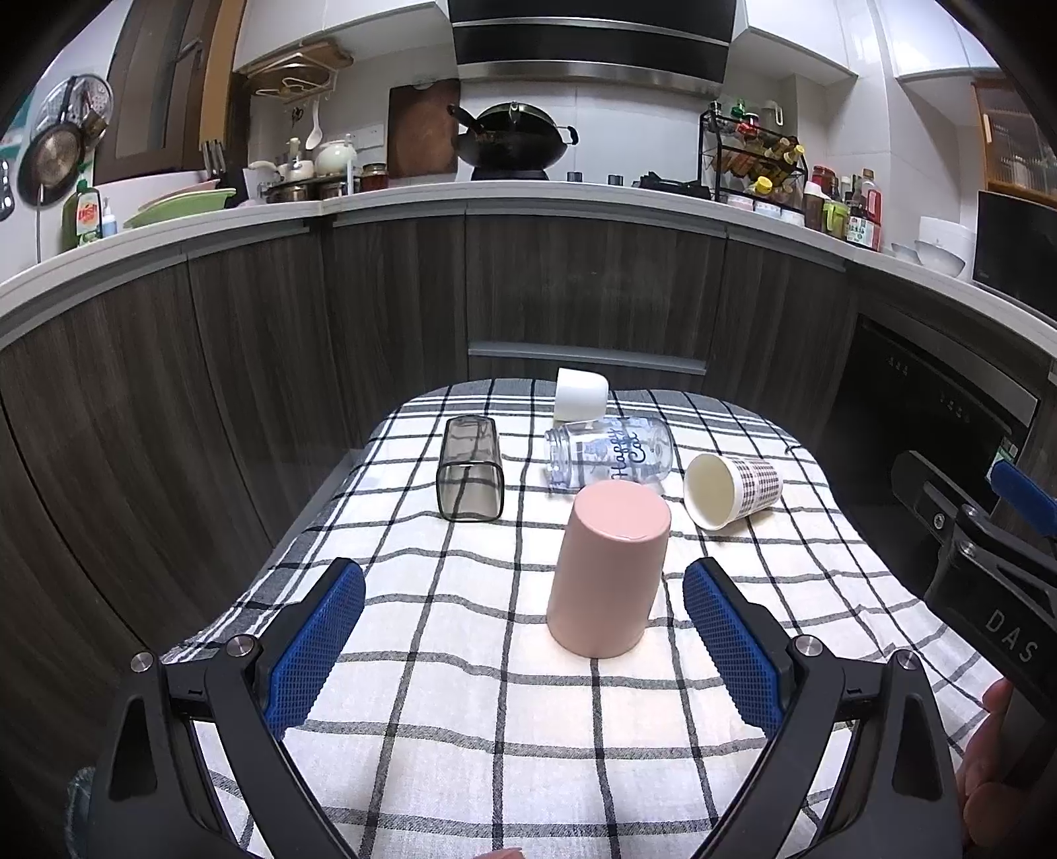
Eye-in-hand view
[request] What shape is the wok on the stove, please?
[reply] Round and bowl-like
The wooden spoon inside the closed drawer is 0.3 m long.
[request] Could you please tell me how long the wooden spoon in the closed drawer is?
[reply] The wooden spoon is 0.3 m long.
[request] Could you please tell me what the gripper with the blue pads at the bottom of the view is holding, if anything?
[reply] The gripper is open and isn't holding anything.
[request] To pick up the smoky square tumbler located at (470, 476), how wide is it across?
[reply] Around 2.7 in.
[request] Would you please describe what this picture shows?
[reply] An open gripper with blue pads faces several cups and a clear jar on a checked cloth, in a kitchen with dark wood-look cabinets and a wok on the stove.
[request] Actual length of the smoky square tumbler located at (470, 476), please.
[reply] Around 4.1 in.
